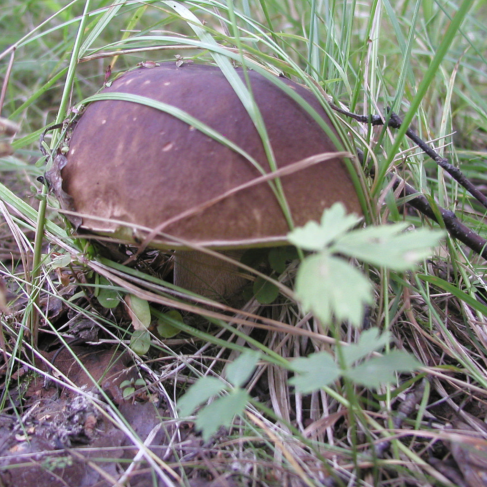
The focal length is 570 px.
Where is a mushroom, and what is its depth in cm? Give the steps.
Pixel: (202, 168)
Edge pixels: (65, 163), (348, 175)
Span in pixels = √((348 - 65)² + (175 - 163)²) = 283 px
Real span ≈ 11.3 cm
Depth = focal length · real span / span in pixels = 570 · 11.3 / 283 = 22.8 cm
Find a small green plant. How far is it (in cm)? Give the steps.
Pixel: (326, 304)
Edge pixels: (207, 439), (409, 226)
Span in pixels = √((409 - 207)² + (439 - 226)²) = 294 px
Real span ≈ 8.9 cm
Depth = focal length · real span / span in pixels = 570 · 8.9 / 294 = 17.3 cm
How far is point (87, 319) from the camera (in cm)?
29.7
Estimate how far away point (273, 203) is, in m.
0.216
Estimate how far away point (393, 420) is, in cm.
22.4
